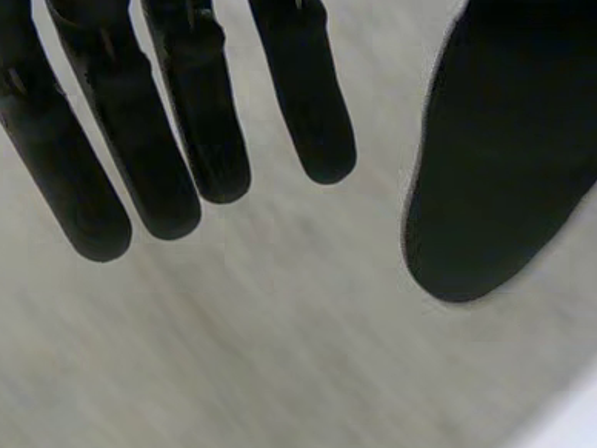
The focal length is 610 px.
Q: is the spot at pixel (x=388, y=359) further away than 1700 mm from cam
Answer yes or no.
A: No.
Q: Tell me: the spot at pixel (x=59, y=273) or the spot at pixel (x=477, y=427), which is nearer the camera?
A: The spot at pixel (x=59, y=273).
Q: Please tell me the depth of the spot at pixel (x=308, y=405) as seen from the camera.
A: 716 mm.
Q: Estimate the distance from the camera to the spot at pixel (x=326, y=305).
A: 764 mm.
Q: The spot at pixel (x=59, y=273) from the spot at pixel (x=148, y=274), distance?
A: 100 mm.
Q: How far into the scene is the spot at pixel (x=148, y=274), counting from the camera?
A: 705 mm.
